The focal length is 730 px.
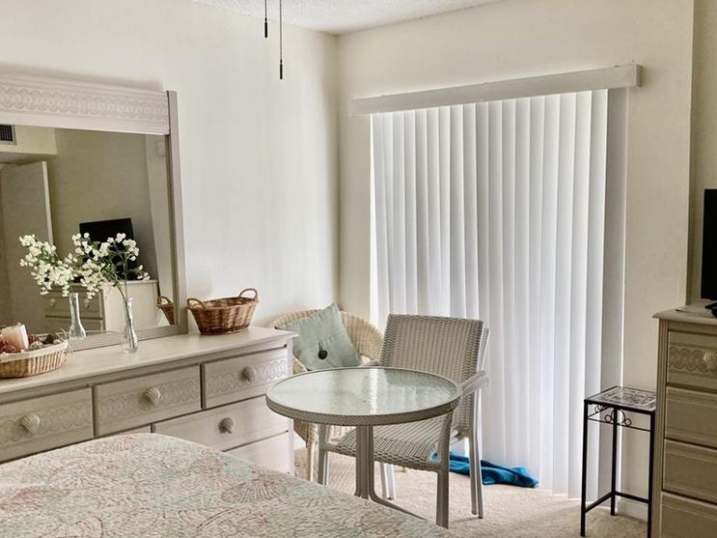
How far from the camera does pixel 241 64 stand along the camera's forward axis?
12.8 feet

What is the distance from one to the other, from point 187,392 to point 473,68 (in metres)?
2.18

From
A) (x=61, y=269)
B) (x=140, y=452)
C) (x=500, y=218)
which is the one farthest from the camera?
(x=500, y=218)

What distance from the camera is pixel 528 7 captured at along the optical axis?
3.56 metres

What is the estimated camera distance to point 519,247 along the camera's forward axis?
370 centimetres

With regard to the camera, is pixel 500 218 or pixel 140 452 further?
pixel 500 218

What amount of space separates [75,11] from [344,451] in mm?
2247

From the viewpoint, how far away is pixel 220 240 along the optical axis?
387 centimetres

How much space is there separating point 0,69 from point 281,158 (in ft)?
5.00

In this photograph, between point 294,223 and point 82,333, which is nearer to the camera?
point 82,333

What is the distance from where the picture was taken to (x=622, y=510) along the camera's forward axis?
11.0 feet

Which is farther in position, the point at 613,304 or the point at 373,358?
the point at 373,358

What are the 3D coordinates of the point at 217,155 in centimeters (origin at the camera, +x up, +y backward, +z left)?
(59, -383, 74)

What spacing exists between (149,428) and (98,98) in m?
1.46

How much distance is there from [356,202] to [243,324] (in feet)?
3.88

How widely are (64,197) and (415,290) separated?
6.30ft

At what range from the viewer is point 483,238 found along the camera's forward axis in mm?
3833

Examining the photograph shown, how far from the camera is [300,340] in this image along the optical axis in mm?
3953

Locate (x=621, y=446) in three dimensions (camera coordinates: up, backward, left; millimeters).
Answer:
(-834, -3367, -1237)

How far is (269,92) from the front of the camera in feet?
13.3

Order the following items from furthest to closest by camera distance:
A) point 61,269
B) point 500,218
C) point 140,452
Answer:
1. point 500,218
2. point 61,269
3. point 140,452

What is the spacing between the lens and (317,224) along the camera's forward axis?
4384 millimetres

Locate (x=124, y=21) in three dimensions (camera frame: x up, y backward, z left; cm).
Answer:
(115, -342, 109)
